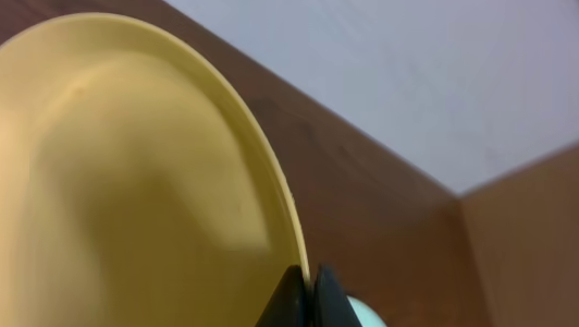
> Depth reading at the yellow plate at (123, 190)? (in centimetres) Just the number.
13.4
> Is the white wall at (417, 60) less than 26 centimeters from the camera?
no
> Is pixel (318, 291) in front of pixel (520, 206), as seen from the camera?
yes
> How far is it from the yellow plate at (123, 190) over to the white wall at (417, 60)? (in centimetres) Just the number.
50.8
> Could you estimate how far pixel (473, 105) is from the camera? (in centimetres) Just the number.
60.8
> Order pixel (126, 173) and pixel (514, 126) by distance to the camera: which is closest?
pixel (126, 173)
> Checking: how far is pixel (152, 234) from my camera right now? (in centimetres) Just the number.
13.1
